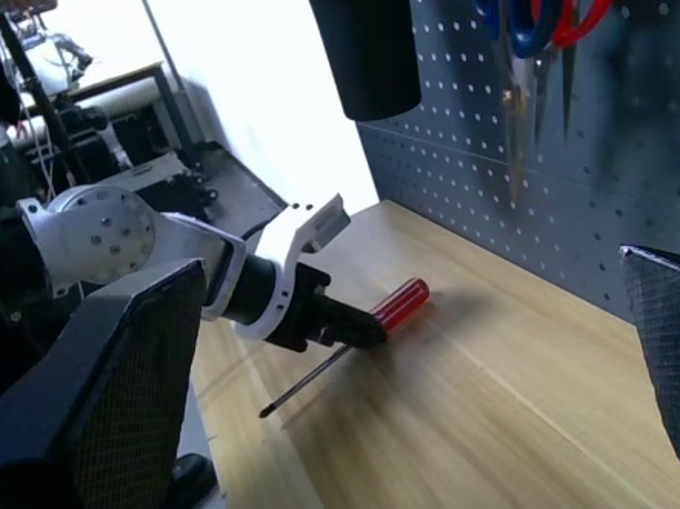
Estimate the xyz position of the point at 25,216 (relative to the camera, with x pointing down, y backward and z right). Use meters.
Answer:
(-0.022, -0.339, -0.174)

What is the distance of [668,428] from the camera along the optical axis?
8.9cm

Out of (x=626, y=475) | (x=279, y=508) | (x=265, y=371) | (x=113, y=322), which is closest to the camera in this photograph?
(x=113, y=322)

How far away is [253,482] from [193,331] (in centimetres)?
34.0

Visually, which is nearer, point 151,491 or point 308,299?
point 151,491

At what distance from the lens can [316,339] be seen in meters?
0.454

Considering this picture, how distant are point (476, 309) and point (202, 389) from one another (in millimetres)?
240

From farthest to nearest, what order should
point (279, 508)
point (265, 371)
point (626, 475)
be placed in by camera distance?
point (265, 371) → point (279, 508) → point (626, 475)

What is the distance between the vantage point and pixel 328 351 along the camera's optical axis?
0.504m

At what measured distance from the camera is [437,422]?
0.396 m

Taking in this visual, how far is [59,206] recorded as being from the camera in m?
0.347

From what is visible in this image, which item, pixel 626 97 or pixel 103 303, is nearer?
pixel 103 303

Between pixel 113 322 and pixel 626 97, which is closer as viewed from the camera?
pixel 113 322

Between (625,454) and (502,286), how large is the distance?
0.204 metres

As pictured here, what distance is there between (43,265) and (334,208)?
0.198 metres

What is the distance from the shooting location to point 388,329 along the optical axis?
1.598ft

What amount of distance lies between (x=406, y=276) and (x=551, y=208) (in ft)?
0.527

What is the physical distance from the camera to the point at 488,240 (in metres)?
0.578

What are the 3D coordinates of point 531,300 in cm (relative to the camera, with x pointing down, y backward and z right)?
(3.6, -47.9, 15.3)

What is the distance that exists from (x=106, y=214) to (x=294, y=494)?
0.206 meters

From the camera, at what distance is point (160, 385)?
0.081 meters

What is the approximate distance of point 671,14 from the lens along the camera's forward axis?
27.8cm

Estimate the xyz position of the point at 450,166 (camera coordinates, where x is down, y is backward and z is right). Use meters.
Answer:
(-0.087, -0.591, 0.108)
